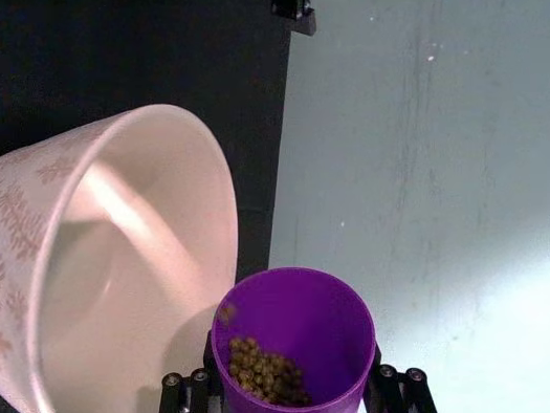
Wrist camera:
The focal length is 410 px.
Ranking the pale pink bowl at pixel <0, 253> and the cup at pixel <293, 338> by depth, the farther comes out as the cup.
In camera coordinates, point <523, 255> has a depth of 70 cm.
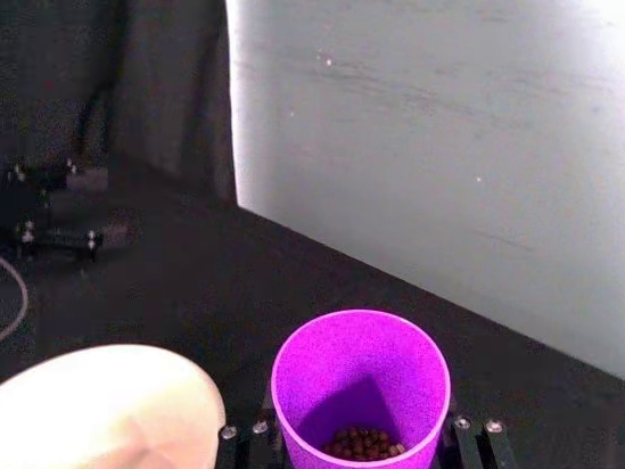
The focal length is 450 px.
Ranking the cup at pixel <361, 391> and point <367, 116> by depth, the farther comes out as point <367, 116>.
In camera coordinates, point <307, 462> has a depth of 13 cm.
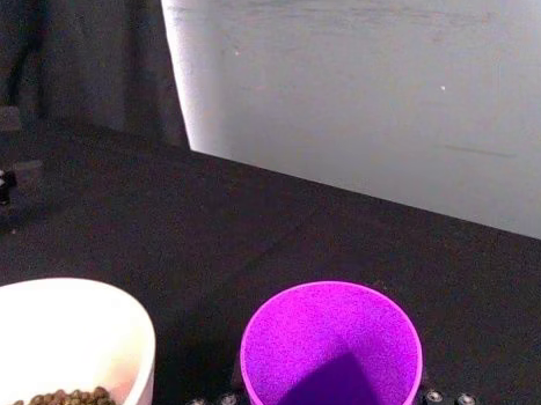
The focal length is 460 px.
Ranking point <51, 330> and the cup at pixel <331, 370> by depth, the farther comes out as point <51, 330>.
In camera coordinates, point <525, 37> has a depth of 57 cm.
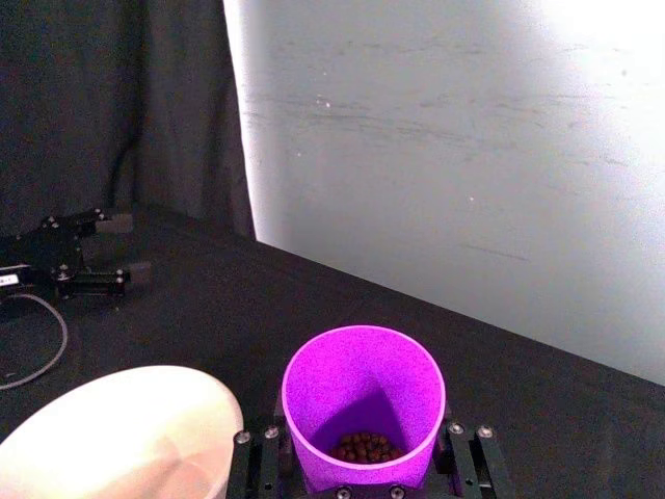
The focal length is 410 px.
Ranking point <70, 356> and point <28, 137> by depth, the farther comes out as point <28, 137>.
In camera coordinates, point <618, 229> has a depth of 60 cm.
